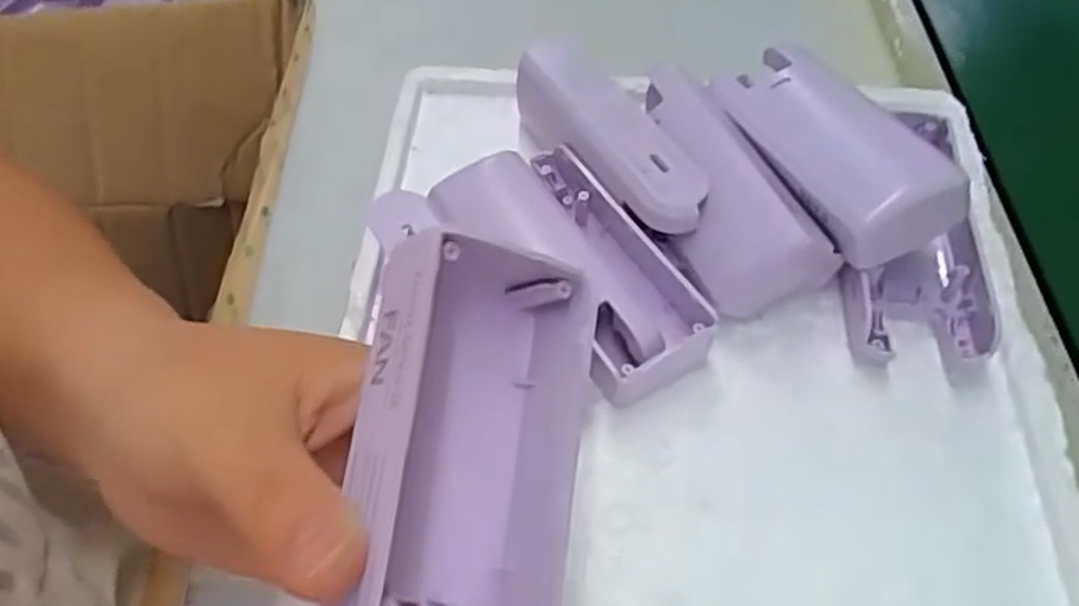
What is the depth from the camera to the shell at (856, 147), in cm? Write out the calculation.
Opposite edges: (768, 51), (926, 247)
Real size across the line of sight ≈ 9.6 cm
Size in pixels = √((926 - 768)² + (247 - 51)²) = 252 px
Focal length ≈ 830 px
Depth = focal length × real size / size in pixels = 830 × 9.6 / 252 = 31.6 cm
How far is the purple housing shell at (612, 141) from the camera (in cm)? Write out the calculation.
Opposite edges: (517, 71), (703, 206)
Real size across the line of sight ≈ 9.3 cm
Size in pixels = √((703 - 517)² + (206 - 71)²) = 230 px
Depth = focal length × real size / size in pixels = 830 × 9.3 / 230 = 33.6 cm
